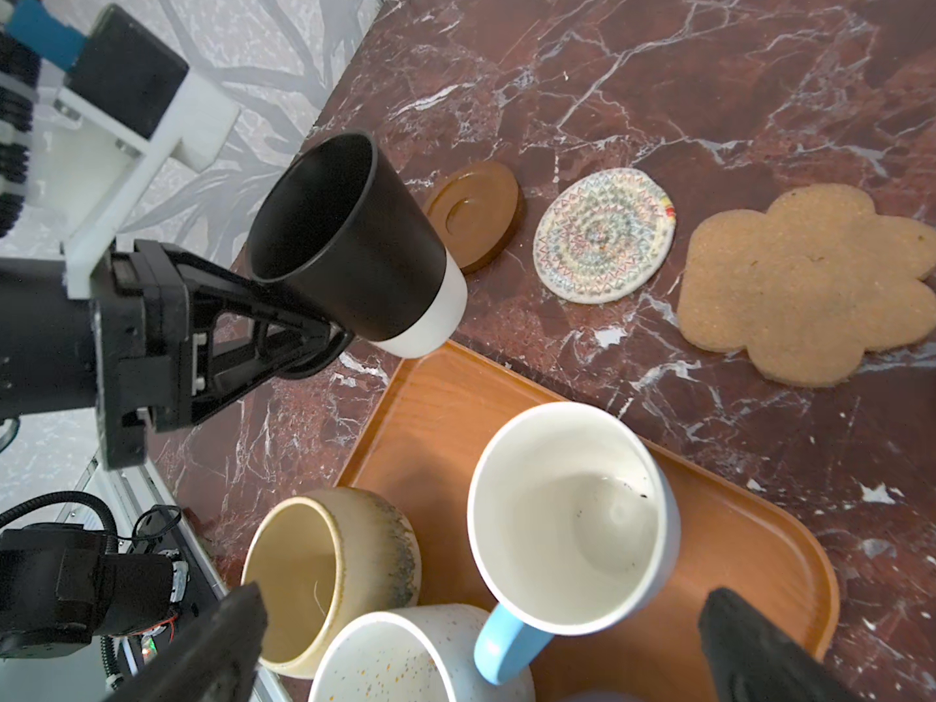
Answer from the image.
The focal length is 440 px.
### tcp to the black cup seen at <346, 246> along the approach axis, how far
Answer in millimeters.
About 137 millimeters.

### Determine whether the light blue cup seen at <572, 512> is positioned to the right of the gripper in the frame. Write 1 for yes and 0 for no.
1

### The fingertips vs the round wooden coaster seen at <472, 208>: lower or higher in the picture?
In the picture, the fingertips appear lower than the round wooden coaster seen at <472, 208>.

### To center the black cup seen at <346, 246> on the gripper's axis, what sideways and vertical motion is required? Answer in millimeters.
The in-plane displacement from the gripper axis to the black cup seen at <346, 246> amounts to 56 millimeters to the left and 39 millimeters up.

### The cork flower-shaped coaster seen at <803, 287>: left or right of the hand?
Hmm, right.

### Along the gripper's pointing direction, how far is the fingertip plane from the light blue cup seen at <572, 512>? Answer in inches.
5.4 inches ahead.

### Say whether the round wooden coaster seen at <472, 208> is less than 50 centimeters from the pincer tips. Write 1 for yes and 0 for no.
1

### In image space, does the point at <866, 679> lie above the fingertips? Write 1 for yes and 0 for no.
0.

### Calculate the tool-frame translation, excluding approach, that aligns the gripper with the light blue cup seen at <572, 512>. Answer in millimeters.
Go 62 millimeters to the right and 115 millimeters down.

